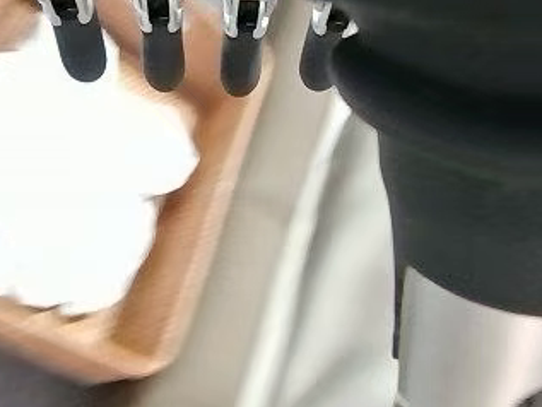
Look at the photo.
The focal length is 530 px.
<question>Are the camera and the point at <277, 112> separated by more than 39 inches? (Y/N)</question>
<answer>N.</answer>
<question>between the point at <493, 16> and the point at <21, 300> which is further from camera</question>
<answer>point at <21, 300></answer>
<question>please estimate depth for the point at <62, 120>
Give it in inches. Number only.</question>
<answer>17</answer>
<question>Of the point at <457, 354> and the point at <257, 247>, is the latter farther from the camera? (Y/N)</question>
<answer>Y.</answer>
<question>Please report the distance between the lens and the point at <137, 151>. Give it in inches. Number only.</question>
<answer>20</answer>
